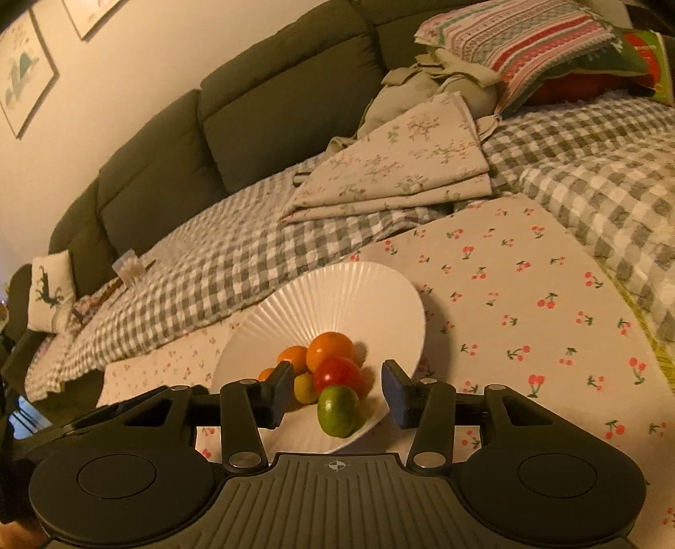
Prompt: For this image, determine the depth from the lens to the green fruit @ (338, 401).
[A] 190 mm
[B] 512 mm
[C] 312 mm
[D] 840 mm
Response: [A] 190 mm

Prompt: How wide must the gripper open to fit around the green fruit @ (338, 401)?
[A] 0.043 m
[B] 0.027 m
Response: [B] 0.027 m

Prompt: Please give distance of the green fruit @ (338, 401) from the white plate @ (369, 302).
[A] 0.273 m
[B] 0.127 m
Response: [B] 0.127 m

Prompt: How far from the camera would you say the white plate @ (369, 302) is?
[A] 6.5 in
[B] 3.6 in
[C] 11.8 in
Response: [C] 11.8 in

